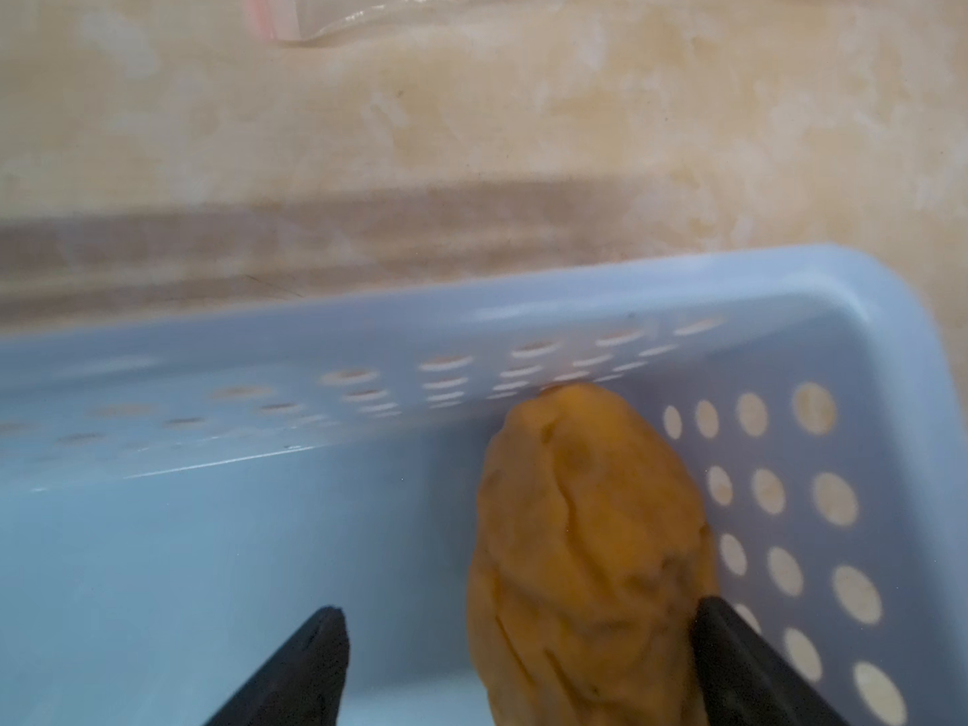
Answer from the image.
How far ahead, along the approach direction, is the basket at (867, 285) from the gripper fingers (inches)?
about 0.2 in
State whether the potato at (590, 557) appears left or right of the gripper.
right
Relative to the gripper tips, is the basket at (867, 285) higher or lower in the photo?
higher
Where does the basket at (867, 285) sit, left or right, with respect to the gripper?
right
